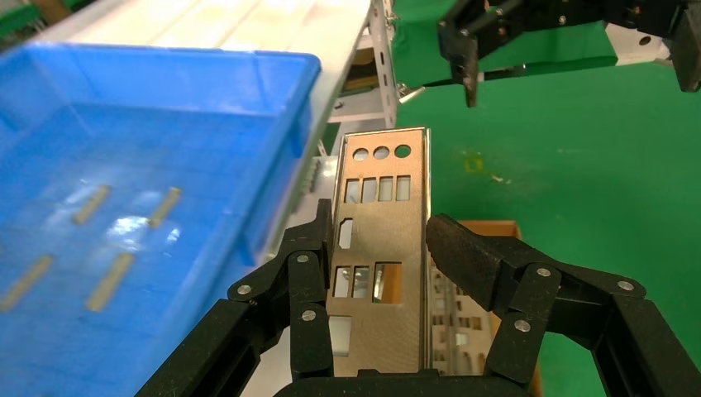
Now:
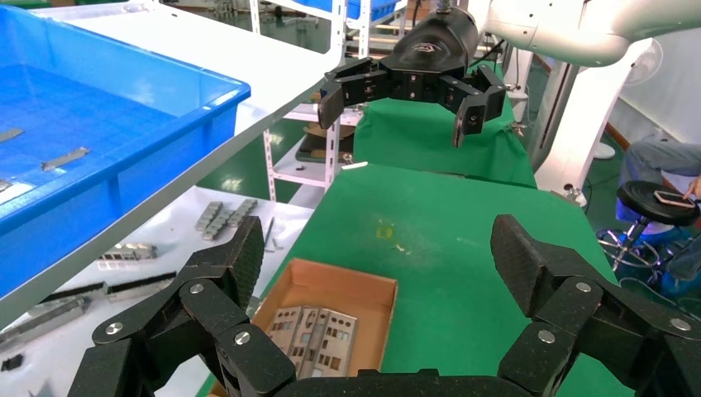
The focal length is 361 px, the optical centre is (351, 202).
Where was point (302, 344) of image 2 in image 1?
[440, 311]
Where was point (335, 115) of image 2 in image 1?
[477, 81]
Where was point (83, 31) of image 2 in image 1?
[113, 49]
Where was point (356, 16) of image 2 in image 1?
out of view
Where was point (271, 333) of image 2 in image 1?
[399, 306]
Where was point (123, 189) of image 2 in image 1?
[249, 237]
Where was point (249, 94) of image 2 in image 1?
[319, 70]
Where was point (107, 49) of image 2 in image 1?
[146, 61]
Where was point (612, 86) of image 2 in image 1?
out of view
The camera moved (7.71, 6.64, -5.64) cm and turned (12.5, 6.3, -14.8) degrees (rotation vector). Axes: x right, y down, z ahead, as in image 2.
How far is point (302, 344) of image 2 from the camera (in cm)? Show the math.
Match in image 1: (440, 311)
Lens distortion: small
Without the rotation = (440, 311) rotated by (-12.5, -6.3, 14.8) degrees = (362, 417)
Parallax in y = 417 - 344 = 73 px
Pixels from centre = 417 - 202 = 215 px
Depth = (focal length * move down - pixels from centre * move ahead) / parallax = (361 * 6.64 - 215 * (-5.64)) / 73 = (2397.04 - (-1212.6)) / 73 = 3609.64 / 73 = 49.4 cm
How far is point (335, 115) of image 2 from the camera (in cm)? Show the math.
Match in image 1: (477, 81)
Lens distortion: small
Without the rotation = (477, 81) rotated by (-12.5, -6.3, 14.8) degrees = (445, 194)
Parallax in x = 445 - 335 = 110 px
Pixels from centre = 445 - 351 = 94 px
Depth = (focal length * move right - pixels from centre * move ahead) / parallax = (361 * 7.71 - 94 * (-5.64)) / 110 = (2783.31 - (-530.16)) / 110 = 3313.47 / 110 = 30.1 cm
